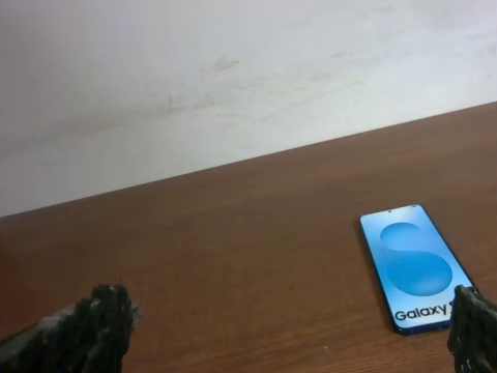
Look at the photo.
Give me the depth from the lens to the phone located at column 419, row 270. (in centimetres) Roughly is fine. Around 31 cm.
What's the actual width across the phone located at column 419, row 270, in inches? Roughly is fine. 3 in
